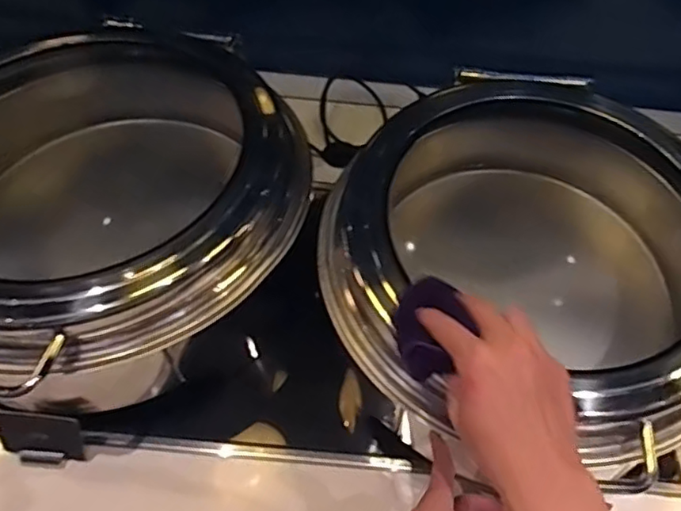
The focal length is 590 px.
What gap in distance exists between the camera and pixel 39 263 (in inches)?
27.11

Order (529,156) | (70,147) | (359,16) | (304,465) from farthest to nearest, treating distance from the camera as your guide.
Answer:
(359,16), (70,147), (529,156), (304,465)

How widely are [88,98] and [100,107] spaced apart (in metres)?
0.030

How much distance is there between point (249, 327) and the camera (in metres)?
0.663

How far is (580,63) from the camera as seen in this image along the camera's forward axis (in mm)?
1470

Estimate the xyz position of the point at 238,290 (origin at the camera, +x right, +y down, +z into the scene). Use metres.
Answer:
(-0.094, 0.032, 0.574)

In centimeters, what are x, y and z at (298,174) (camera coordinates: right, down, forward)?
(-4.2, -8.5, 62.3)

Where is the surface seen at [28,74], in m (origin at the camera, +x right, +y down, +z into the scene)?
(-0.364, -0.214, 0.733)

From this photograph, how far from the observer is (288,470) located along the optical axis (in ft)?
2.003

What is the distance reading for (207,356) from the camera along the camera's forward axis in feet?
2.129

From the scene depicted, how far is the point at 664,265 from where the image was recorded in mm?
649

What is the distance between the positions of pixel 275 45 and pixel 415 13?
35.0 cm

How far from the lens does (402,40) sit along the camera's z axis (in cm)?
139.2

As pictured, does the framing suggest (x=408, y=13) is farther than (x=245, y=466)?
Yes

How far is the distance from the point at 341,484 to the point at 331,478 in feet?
0.040

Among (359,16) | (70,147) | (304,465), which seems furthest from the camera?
(359,16)

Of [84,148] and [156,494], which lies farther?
[84,148]

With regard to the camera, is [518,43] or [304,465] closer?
[304,465]

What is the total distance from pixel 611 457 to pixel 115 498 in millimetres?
474

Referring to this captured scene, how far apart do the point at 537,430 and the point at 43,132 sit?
2.340 ft

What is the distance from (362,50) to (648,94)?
2.503ft

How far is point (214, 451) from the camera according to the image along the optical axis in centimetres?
62.9

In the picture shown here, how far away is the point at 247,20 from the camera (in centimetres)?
121.5
